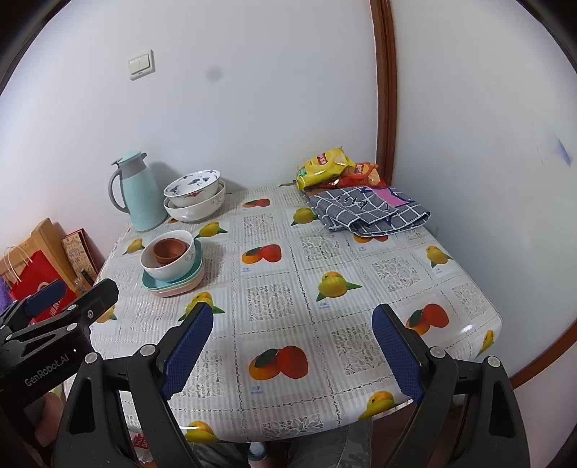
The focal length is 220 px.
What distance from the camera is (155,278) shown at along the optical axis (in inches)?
14.50

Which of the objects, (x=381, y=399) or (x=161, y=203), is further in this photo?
(x=161, y=203)

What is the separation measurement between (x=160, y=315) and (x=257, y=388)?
0.756 ft

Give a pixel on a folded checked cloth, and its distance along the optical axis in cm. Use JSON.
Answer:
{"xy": [368, 211], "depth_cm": 52.4}

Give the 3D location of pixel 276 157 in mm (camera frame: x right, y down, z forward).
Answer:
(-56, -300, 711)

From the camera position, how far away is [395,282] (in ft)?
1.249

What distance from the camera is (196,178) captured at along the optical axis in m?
0.656

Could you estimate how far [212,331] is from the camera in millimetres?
327

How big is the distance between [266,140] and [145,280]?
553 mm

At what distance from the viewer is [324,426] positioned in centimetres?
21.6

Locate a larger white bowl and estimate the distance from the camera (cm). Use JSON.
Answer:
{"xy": [195, 209], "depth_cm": 54.1}

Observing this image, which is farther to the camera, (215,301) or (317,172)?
(317,172)

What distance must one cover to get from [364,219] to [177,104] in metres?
0.648

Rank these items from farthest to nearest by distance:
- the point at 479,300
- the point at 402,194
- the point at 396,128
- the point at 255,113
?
the point at 396,128 > the point at 255,113 > the point at 402,194 > the point at 479,300

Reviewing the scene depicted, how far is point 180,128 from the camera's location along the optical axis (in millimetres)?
572

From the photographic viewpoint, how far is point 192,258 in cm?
39.7

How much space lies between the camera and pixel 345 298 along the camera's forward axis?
1.206 ft

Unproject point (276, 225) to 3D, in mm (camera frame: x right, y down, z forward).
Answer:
(-41, -49, 549)

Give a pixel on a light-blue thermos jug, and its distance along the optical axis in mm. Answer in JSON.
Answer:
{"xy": [139, 191], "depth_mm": 522}

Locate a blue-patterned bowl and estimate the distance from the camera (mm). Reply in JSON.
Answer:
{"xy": [193, 184], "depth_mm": 657}

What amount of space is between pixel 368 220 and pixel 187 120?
2.012 ft
